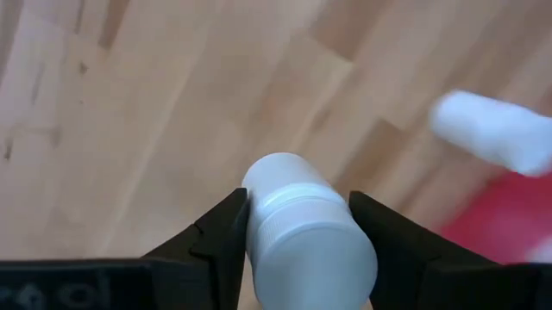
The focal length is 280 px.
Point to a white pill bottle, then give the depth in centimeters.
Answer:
(302, 219), 7.3 centimeters

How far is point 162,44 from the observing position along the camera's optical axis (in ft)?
0.535

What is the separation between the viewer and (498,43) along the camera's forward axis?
0.204 m

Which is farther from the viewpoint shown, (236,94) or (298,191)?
(236,94)

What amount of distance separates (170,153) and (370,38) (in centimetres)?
15.6

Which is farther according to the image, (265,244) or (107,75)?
(107,75)

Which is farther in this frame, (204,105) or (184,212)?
(184,212)

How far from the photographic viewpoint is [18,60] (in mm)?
152

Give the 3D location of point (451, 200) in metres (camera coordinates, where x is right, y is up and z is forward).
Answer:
(0.164, -0.040, 0.262)

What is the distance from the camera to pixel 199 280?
5.5 cm

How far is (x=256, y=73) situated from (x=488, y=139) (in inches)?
6.05

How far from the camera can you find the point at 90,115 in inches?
6.74

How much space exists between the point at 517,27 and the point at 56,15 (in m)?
0.298

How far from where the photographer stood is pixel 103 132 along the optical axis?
177mm

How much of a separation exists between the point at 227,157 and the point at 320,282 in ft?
0.454

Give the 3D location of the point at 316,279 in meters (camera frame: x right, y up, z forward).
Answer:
(0.010, -0.033, 0.075)

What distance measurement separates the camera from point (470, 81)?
21.3 centimetres

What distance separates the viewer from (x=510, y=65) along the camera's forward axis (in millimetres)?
214
